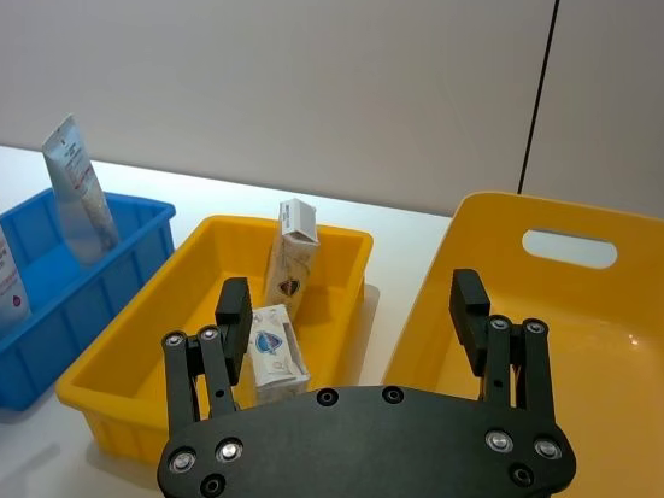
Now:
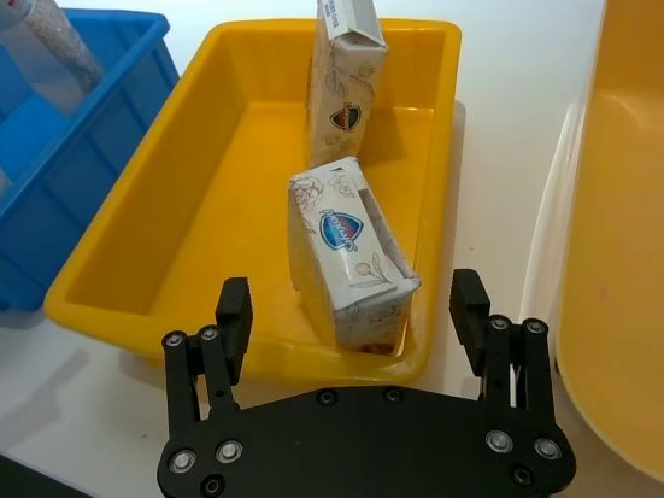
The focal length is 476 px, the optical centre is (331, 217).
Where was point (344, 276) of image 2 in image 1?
[265, 367]
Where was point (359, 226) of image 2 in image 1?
[279, 342]
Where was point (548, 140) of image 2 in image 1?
hidden
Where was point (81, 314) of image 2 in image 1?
[82, 394]
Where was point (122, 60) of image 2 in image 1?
[138, 232]
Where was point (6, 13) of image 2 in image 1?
[71, 193]
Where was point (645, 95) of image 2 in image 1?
[502, 294]
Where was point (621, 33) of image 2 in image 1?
[478, 250]
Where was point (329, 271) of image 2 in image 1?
[257, 364]
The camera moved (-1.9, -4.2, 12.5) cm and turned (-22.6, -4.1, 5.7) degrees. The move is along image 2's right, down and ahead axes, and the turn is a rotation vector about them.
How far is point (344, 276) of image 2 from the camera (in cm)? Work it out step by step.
Same point in image 1: (265, 367)
Lens distortion: small
Without the rotation = (265, 367) rotated by (22.6, 4.1, -5.7) degrees = (307, 178)
Parallax in y = 178 - 276 = -98 px
Pixels from centre = 178 - 217 = -39 px
Depth = (focal length * move down - pixels from centre * move ahead) / parallax = (476 * (-4.2) - (-39) * 12.5) / (-98) = (-1999.2 - (-487.5)) / (-98) = -1511.7 / (-98) = 15.4 cm
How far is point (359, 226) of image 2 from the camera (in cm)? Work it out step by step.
Same point in image 1: (279, 342)
Lens distortion: small
Without the rotation = (279, 342) rotated by (22.6, 4.1, -5.7) degrees = (318, 154)
Parallax in y = 154 - 226 = -72 px
Pixels from centre = 154 - 217 = -63 px
Depth = (focal length * move down - pixels from centre * move ahead) / parallax = (476 * (-4.2) - (-63) * 12.5) / (-72) = (-1999.2 - (-787.5)) / (-72) = -1211.7 / (-72) = 16.8 cm
